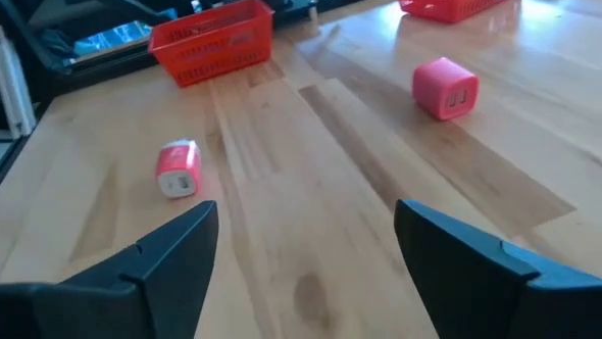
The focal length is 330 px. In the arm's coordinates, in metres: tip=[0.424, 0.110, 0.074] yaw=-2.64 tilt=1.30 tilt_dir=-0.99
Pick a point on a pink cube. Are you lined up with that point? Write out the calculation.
Pink cube: at (444, 83)
Where the gripper would land if lowered vertically: (351, 329)
Offset right in the image: about 0.099 m
Offset up in the image: about 0.151 m
Image right, in the arm's axes = (cos(yaw), sin(yaw)) = (cos(-2.64), sin(-2.64)) = (-0.877, -0.481)
Image up, in the arm's axes = (-sin(yaw), cos(yaw)) = (0.481, -0.877)
Move = offset right * image right + offset up * image up = 0.099 * (-0.877, -0.481) + 0.151 * (0.481, -0.877) = (-0.014, -0.180) m
New position = tip + move = (0.424, 0.110) + (-0.014, -0.180) = (0.410, -0.070) m
Length of the move = sqrt((-0.014)^2 + (-0.180)^2) = 0.181 m
Lined up (within 0.02 m)? 0.181 >= 0.02, so no
